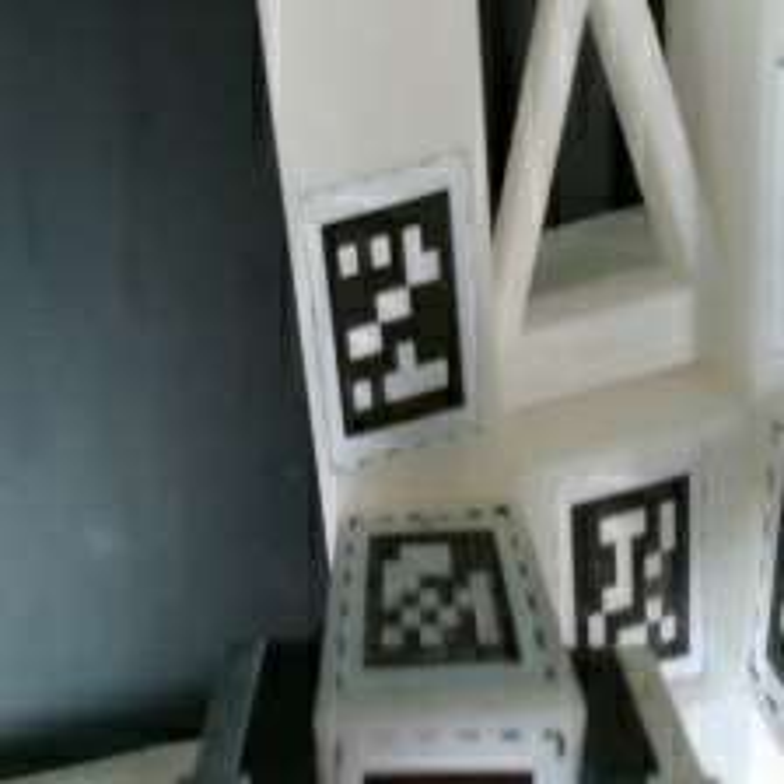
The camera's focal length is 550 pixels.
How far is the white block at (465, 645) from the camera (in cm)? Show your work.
True size ≈ 2.8 cm
Edges: (327, 645), (558, 645)
Size in pixels = 558 − 327 = 231 px
Depth = focal length × true size / size in pixels = 550 × 2.8 / 231 = 6.7 cm
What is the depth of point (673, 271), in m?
0.100
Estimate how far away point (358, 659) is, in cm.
6.5
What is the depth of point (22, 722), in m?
0.212
